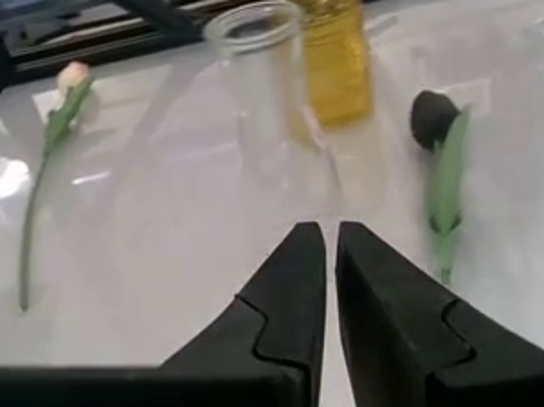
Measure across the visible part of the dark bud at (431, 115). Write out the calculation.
Real span ≈ 3.3 cm
Edge pixels: (413, 134), (449, 99)
Span in the image = sqrt((449 - 413)^2 + (134 - 99)^2) = 50 px
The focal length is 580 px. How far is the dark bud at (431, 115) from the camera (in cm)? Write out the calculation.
Distance from the camera = focal length * real span / span in the image = 580 * 3.3 / 50 = 38.3 cm
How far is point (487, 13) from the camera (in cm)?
56.9
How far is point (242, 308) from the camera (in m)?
0.070
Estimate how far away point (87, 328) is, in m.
0.333
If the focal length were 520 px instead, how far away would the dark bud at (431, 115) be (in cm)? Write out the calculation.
Distance from the camera = focal length * real span / span in the image = 520 * 3.3 / 50 = 34.3 cm
